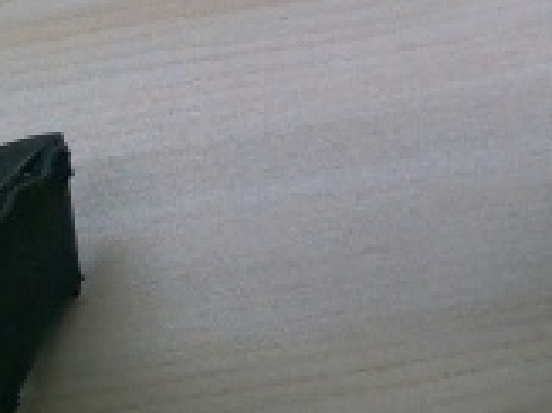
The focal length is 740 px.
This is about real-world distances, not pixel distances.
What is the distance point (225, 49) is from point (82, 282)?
4.3cm

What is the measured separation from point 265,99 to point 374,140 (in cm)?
1.8

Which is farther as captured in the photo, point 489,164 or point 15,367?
point 489,164

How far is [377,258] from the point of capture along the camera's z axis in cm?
10.5

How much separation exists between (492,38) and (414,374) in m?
0.056

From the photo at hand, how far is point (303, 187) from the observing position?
0.109 meters

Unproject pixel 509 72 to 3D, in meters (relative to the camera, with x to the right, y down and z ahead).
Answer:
(0.038, -0.022, 0.116)

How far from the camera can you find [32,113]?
0.381 feet

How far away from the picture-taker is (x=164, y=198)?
4.31 inches

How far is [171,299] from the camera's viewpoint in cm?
10.4

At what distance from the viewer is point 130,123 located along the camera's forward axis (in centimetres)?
11.5

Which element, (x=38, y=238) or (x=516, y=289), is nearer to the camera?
(x=38, y=238)

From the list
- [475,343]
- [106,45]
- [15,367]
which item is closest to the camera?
[15,367]

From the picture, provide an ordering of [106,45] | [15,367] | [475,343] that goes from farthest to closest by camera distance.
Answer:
[106,45]
[475,343]
[15,367]

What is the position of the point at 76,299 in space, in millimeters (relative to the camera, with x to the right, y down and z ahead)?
(-27, 12, 103)

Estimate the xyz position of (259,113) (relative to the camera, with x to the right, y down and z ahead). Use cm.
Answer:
(-0.3, -1.5, 11.4)

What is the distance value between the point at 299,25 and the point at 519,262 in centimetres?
5.2

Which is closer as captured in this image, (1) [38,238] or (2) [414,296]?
(1) [38,238]

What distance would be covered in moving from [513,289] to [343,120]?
35 mm

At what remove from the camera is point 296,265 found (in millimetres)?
105

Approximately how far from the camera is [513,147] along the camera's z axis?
4.35 inches

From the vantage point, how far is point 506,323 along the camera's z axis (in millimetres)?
100
